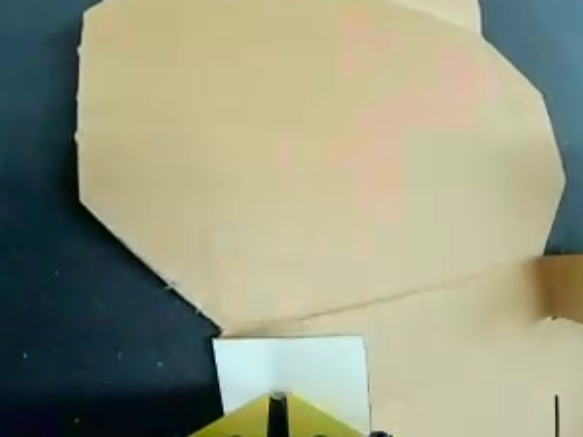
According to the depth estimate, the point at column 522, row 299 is 7.3 inches from the camera.
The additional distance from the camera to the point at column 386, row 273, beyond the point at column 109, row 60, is 1.3 inches.
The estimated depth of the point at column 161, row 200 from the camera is 4.5 inches.
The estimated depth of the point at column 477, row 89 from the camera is 8.0 inches.
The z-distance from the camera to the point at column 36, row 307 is 3.7 inches.
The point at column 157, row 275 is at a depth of 4.4 inches.
